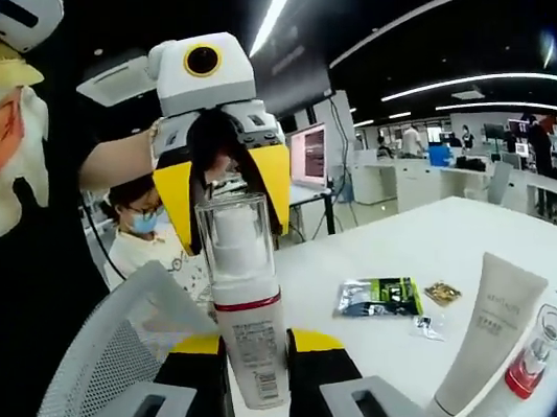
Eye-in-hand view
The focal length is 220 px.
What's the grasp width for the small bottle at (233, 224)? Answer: approx. 2.5 centimeters
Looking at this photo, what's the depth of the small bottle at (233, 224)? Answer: approx. 7.7 centimeters
